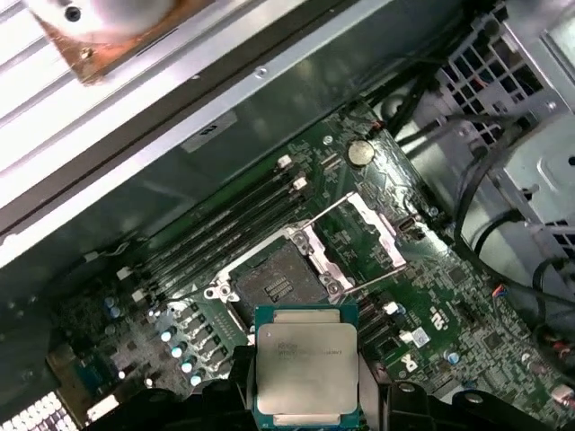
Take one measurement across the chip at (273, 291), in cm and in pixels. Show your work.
Physical size ≈ 6.6 cm
Edges: (239, 315), (309, 268)
Apparent size = √((309 - 239)² + (315 - 268)²) = 84 px
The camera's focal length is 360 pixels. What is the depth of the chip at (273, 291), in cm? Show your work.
Depth = focal length × physical size / apparent size = 360 × 6.6 / 84 = 28.3 cm
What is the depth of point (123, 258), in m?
0.28
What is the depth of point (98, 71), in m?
0.30
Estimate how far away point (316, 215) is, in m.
0.28
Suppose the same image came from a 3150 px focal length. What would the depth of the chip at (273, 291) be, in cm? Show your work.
Depth = focal length × physical size / apparent size = 3150 × 6.6 / 84 = 247.5 cm
